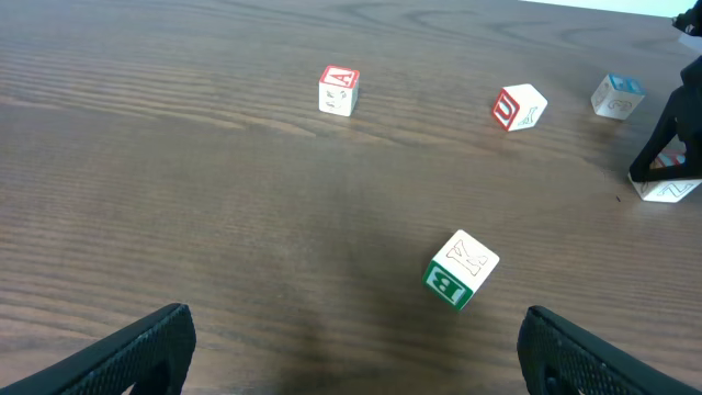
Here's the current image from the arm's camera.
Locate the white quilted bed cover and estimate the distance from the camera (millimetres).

no white quilted bed cover in this image

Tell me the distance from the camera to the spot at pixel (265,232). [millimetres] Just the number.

244

